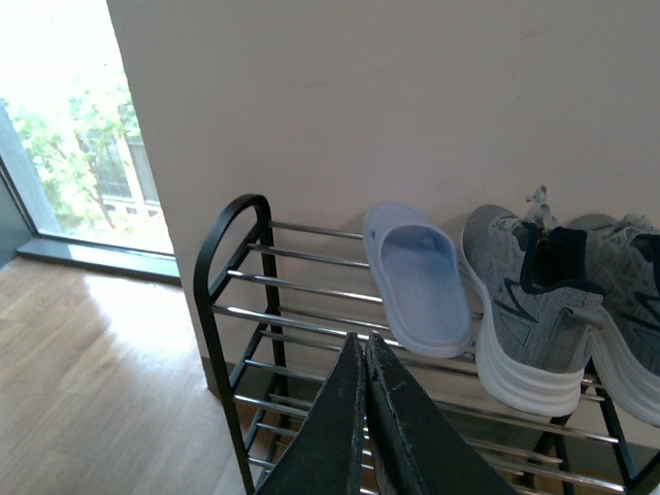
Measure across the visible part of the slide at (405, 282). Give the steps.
Actual size ≈ 8.6 cm
Edge pixels: (377, 289), (459, 271)
Apparent size = √((459 - 377)² + (289 - 271)²) = 84 px
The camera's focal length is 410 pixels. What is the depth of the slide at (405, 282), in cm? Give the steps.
Depth = focal length · actual size / apparent size = 410 · 8.6 / 84 = 42.0 cm
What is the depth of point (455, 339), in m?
0.36
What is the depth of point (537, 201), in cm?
38.6
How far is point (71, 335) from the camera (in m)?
1.14
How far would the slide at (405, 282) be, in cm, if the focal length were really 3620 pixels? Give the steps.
Depth = focal length · actual size / apparent size = 3620 · 8.6 / 84 = 370.6 cm
